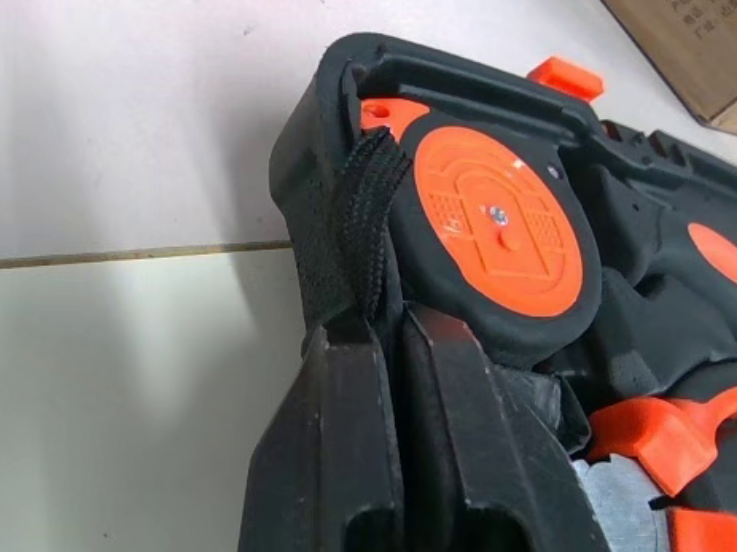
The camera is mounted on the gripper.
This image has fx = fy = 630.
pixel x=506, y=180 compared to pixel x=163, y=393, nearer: pixel x=163, y=393
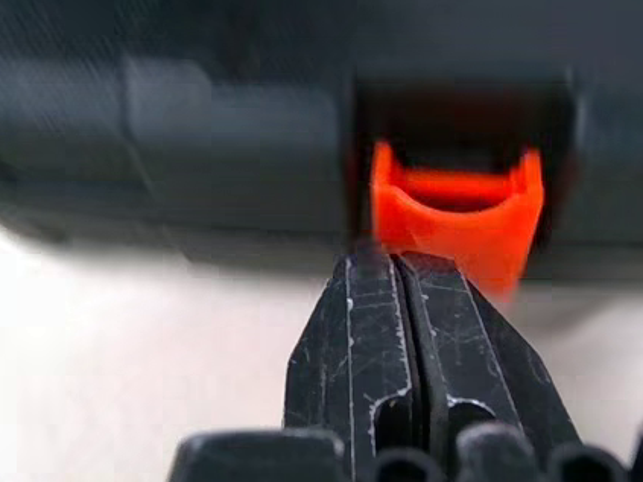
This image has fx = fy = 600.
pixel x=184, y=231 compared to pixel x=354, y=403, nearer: pixel x=354, y=403
